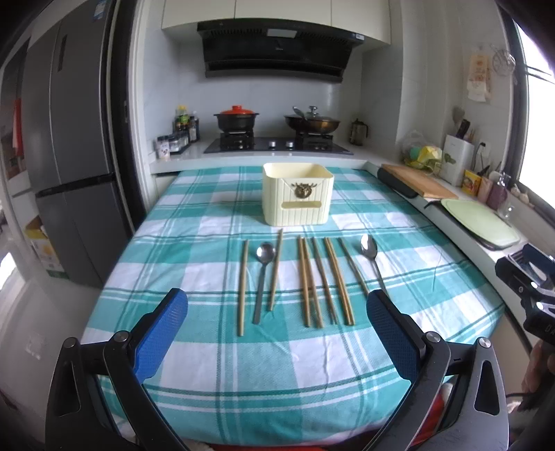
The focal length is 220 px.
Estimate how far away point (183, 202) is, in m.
0.630
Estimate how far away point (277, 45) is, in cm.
90.5
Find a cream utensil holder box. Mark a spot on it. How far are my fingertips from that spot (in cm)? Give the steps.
Where the fingertips would meet: pixel (275, 285), depth ≈ 13.1 cm
Cream utensil holder box: pixel (295, 190), depth ≈ 47.7 cm
Forward = object depth - fingertip depth = 47.7 - 13.1 = 34.6 cm
Right of the fingertips ≈ 4.5 cm
Down from the fingertips ≈ -12.4 cm
Total distance = √(forward² + right² + down²) = √(34.6² + 4.5² + (-12.4)²) = 37.0 cm
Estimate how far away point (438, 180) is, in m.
0.830
